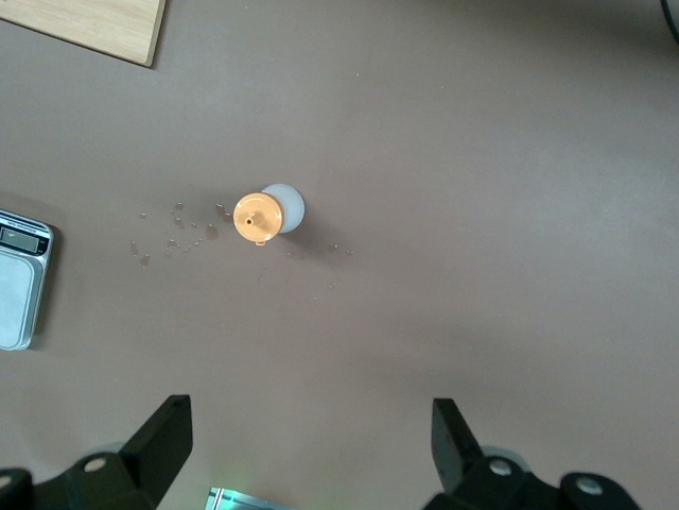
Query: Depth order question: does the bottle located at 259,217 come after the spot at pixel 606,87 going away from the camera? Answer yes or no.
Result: no
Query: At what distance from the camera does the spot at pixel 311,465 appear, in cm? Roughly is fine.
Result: 68
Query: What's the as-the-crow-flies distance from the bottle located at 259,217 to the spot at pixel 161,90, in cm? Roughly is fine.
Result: 29
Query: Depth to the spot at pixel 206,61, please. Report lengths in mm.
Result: 566
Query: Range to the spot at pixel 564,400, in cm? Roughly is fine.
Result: 65
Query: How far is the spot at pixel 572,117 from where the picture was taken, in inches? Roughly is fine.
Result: 23
